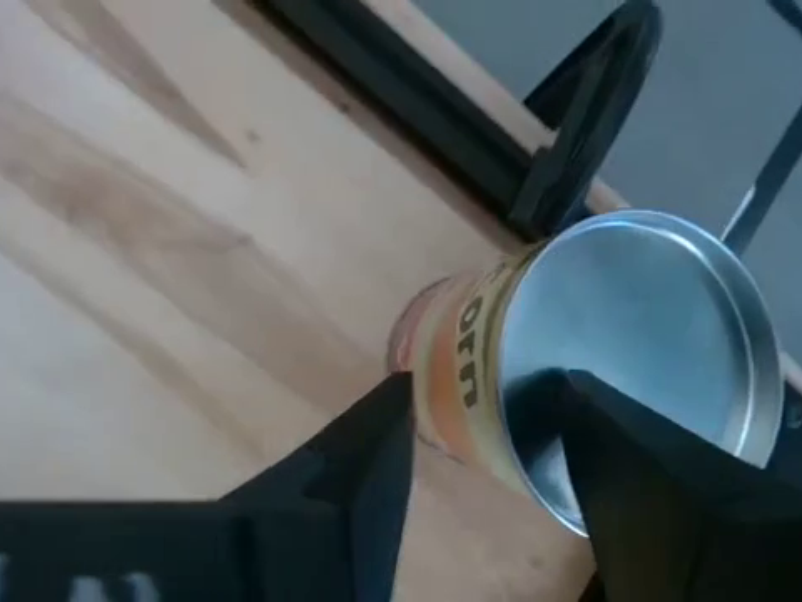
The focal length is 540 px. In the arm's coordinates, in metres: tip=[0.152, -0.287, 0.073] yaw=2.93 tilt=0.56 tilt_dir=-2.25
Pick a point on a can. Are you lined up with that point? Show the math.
Can: pixel (622, 301)
Going straight down, the gripper lands at: (487, 398)
Gap right in the image ≈ 0.026 m
Gap up in the image ≈ 0.020 m
Image right, in the arm's axes = (cos(yaw), sin(yaw)) = (cos(2.93), sin(2.93)) = (-0.978, 0.210)
Image up, in the arm's axes = (-sin(yaw), cos(yaw)) = (-0.210, -0.978)
Move = gap right × image right + gap up × image up = 0.026 × (-0.978, 0.210) + 0.020 × (-0.210, -0.978) = (-0.030, -0.014) m
New position = tip + move = (0.152, -0.287) + (-0.030, -0.014) = (0.122, -0.301) m
Length of the move = √((-0.030)² + (-0.014)²) = 0.033 m
Lined up (within 0.02 m)? 0.033 ≥ 0.02, so no
